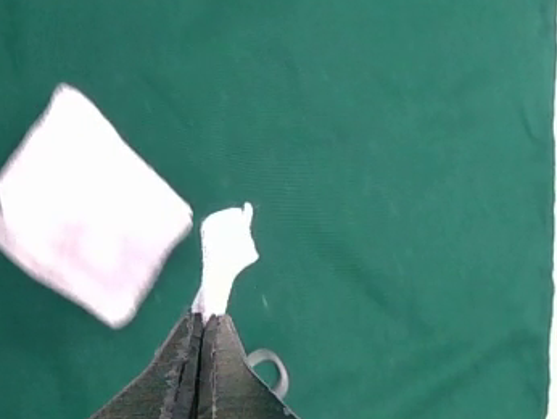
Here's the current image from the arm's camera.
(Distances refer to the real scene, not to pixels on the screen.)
Tell me the distance between the point at (10, 205) and the point at (340, 29).

5.8 inches

Which one is deeper in the image, the point at (340, 29) or the point at (548, 240)?

the point at (548, 240)

Answer this for the image: the point at (10, 205) closer to the camera than the point at (416, 149)? (Y/N)

Y

How far are the point at (416, 149) and the point at (76, 323) from each other?

6.9 inches

So how far away from us is the point at (440, 20) in this picture?

11.7 inches

From where the camera sits, does the point at (76, 323) lie nearer than the point at (279, 373)? (Y/N)

Y

how far apart the point at (279, 373) and the point at (548, 240)

8.1 inches

